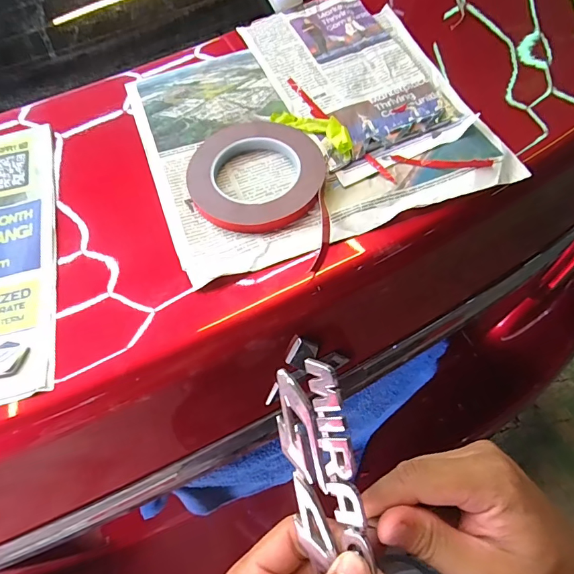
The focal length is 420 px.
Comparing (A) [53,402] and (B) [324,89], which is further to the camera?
(B) [324,89]

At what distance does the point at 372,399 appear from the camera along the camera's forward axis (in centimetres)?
60.5

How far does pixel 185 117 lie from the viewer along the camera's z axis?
1.434ft

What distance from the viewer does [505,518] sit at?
21.8 cm

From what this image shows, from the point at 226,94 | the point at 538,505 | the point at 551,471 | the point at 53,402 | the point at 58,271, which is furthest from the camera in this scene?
the point at 551,471

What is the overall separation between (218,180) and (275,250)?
102 mm

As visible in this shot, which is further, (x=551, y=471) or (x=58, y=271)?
(x=551, y=471)

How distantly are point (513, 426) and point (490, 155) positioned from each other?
1.224 meters

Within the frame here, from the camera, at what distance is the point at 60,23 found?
48.2cm

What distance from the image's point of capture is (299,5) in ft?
1.710

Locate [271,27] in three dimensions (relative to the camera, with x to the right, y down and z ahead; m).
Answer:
(-0.018, -0.304, 0.495)

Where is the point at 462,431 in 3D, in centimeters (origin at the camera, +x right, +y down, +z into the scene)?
(30.2, 24.9, 72.8)

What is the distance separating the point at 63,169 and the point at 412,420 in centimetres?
65.4

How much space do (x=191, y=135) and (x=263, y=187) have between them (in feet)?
0.335

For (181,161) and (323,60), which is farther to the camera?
(323,60)

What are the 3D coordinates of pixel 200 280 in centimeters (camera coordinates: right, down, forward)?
(-6.9, -0.5, 34.0)

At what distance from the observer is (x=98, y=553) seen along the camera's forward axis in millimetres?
607

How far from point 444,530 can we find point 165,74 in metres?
0.490

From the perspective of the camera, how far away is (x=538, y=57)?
1.180 metres

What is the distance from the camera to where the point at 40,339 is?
32.8 cm

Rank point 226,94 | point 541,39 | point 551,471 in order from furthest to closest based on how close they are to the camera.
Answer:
point 551,471, point 541,39, point 226,94

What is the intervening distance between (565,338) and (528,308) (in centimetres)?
11.5

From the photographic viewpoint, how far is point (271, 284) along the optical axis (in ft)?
1.112
